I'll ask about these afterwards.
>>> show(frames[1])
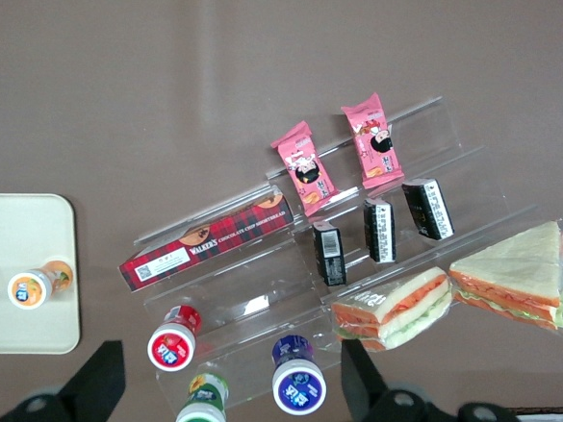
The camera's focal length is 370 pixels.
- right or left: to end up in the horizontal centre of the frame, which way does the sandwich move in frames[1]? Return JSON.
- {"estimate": "left"}
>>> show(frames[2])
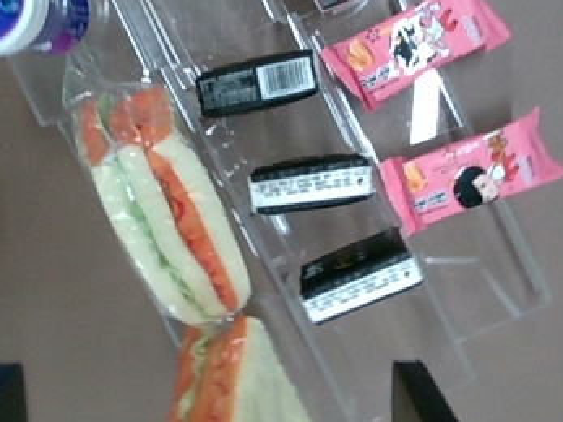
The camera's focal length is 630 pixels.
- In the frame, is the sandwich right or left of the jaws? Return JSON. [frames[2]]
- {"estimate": "left"}
